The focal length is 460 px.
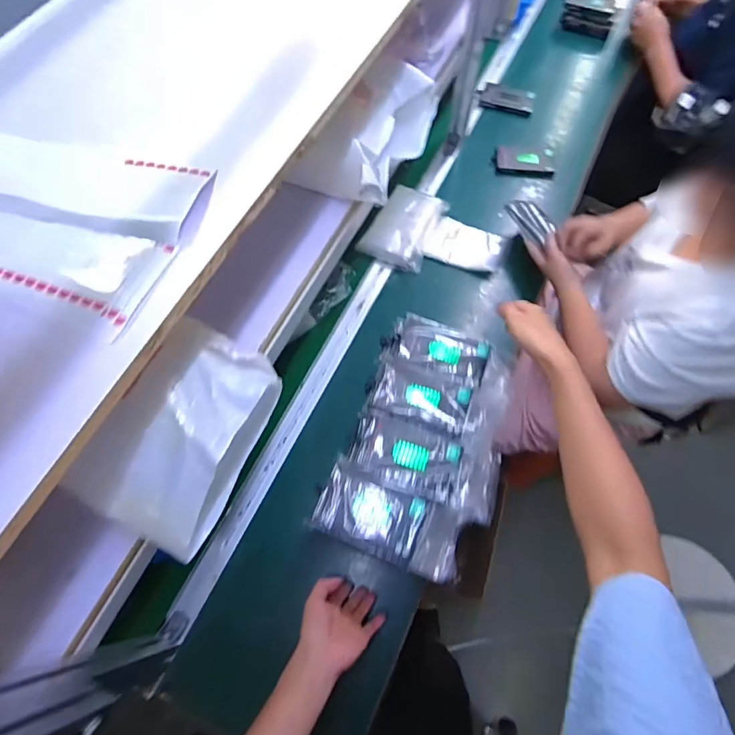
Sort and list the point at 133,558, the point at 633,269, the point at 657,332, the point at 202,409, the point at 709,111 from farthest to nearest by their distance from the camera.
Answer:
the point at 633,269 > the point at 657,332 > the point at 709,111 > the point at 133,558 > the point at 202,409

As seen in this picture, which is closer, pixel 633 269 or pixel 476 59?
pixel 633 269

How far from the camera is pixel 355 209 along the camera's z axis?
741mm

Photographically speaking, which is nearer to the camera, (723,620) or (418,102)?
(418,102)

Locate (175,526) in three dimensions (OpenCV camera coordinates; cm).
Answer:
(-19.9, 16.4, 47.1)

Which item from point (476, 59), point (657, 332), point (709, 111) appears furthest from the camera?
point (476, 59)

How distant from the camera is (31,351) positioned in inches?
13.38

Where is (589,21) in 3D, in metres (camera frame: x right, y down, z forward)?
(0.606, -0.946, 1.245)

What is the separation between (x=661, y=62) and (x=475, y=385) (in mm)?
1017

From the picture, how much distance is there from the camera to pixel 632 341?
73.8 cm

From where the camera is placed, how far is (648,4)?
3.652 ft

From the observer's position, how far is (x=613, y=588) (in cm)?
36.6

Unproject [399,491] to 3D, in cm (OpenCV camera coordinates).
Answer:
(4.2, 16.1, 59.1)

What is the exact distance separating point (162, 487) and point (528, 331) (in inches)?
17.34

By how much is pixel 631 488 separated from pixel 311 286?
48.5 cm

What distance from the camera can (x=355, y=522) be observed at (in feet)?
1.870

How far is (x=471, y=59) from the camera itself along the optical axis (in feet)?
2.998

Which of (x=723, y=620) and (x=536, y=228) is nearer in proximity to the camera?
(x=536, y=228)

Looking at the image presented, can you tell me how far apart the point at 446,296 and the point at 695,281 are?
417 millimetres

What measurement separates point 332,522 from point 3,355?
1.243 ft

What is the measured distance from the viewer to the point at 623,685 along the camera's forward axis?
30.4 centimetres

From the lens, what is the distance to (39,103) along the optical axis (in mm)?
492

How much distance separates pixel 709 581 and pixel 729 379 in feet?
3.262
